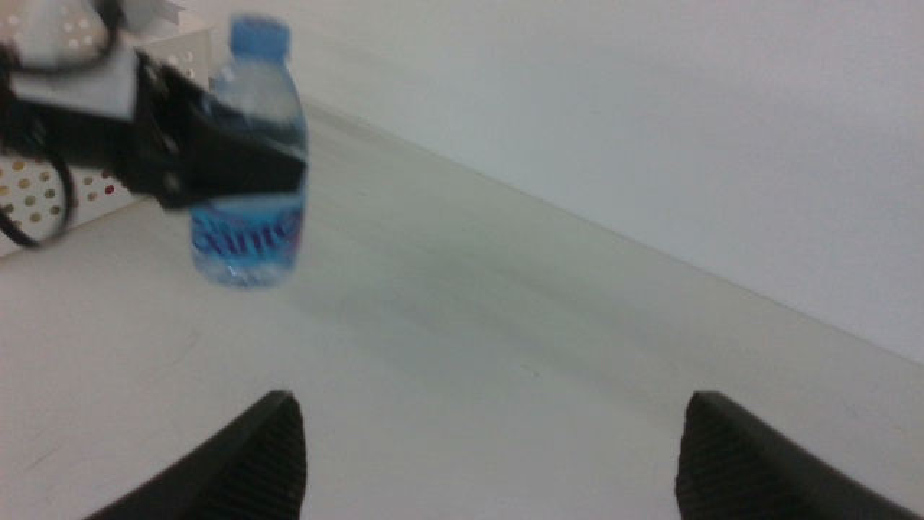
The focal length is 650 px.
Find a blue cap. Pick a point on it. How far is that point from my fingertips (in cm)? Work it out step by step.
Where the fingertips would meet: at (498, 432), depth ≈ 11.9 cm
Blue cap: at (262, 36), depth ≈ 33.4 cm
Forward = object depth - fingertip depth = 33.4 - 11.9 = 21.5 cm
Right of the fingertips ≈ -10.8 cm
Down from the fingertips ≈ -14.4 cm
Distance = √(forward² + right² + down²) = √(21.5² + (-10.8)² + (-14.4)²) = 28.0 cm
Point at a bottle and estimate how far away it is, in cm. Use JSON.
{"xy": [246, 226], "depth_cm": 36.4}
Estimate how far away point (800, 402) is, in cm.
48.9
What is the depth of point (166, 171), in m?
0.306
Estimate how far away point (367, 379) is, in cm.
46.8
